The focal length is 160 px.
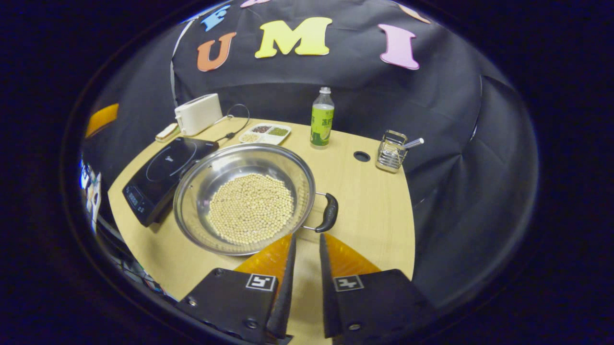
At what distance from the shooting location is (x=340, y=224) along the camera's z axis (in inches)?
11.42

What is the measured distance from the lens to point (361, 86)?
52.4 cm

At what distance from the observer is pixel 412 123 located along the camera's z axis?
1.812ft

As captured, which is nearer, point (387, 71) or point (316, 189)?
point (316, 189)

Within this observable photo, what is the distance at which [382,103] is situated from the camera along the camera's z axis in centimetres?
54.7

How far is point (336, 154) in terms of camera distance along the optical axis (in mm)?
479

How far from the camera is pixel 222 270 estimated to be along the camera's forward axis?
66 mm

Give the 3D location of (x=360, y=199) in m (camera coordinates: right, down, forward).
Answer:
(0.122, 0.060, 0.343)

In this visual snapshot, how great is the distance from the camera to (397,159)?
1.290 ft

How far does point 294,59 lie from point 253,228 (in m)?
0.743

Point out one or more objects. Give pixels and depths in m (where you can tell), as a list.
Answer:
- tabletop [369,201]: 0.338 m
- green bottle [322,119]: 0.410 m
- induction cooktop [160,174]
- pot [245,199]: 0.300 m

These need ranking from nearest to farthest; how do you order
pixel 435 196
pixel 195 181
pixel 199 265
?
1. pixel 199 265
2. pixel 195 181
3. pixel 435 196

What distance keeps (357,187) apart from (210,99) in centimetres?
75.4

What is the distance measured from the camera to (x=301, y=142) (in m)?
0.520

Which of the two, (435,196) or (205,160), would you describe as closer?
(205,160)

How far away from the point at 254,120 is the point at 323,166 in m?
0.458

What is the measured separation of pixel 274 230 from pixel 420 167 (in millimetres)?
809

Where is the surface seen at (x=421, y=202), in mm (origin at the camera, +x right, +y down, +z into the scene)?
(752, 197, 808)
